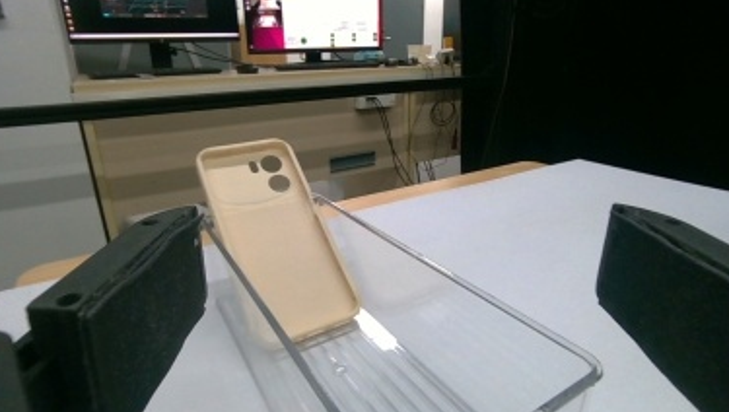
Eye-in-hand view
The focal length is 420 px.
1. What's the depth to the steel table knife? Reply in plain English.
This image doesn't seem to have a steel table knife in it.
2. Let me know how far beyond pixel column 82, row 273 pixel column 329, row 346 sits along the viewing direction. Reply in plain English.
Roughly 0.22 m farther from the camera.
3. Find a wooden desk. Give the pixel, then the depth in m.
column 263, row 129, 1.51 m
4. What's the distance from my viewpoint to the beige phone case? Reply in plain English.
Roughly 0.32 m.
